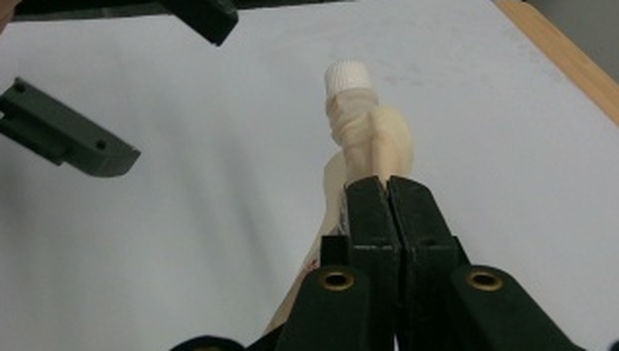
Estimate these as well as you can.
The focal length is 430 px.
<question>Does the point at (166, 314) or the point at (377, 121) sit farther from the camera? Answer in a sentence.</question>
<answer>Out of the point at (166, 314) and the point at (377, 121), the one further from the camera is the point at (166, 314).</answer>
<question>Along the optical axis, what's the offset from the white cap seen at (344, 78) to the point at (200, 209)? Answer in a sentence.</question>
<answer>In this image, the point at (200, 209) is behind the white cap seen at (344, 78) by roughly 13.3 cm.</answer>
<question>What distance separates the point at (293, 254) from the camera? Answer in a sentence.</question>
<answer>From where the picture was taken, the point at (293, 254) is about 25.3 cm away.</answer>
